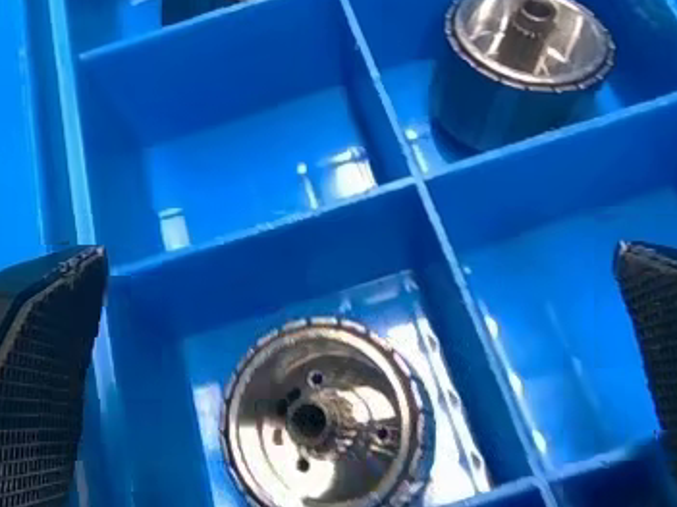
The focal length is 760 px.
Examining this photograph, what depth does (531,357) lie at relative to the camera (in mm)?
153

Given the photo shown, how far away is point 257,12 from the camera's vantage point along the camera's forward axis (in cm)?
15.2

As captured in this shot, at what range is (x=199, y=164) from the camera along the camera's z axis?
17.5 centimetres

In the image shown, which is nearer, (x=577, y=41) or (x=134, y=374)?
(x=134, y=374)

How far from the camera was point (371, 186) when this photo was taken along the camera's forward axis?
0.556 feet

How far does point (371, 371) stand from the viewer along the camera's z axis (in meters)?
0.141

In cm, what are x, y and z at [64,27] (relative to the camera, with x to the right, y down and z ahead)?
(-5.6, -4.6, 14.7)

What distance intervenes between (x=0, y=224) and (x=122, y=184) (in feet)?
0.127

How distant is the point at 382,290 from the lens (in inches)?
6.22

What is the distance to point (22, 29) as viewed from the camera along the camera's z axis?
13.3 centimetres

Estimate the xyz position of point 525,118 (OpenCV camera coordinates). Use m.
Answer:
(0.038, -0.027, 0.155)

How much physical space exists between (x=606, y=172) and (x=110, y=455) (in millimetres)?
103

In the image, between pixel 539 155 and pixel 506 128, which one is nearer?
pixel 539 155

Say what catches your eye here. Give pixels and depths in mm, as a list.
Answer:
- metal roller [323, 425]: 139 mm

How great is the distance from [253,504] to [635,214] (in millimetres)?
96

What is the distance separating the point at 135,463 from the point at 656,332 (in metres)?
0.073

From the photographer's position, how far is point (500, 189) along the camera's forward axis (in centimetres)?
14.2

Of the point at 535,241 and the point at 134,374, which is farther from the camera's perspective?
the point at 535,241
